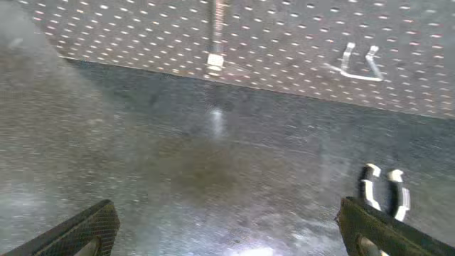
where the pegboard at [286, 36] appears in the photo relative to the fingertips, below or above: above
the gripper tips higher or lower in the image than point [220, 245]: higher
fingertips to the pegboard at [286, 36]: 250 millimeters
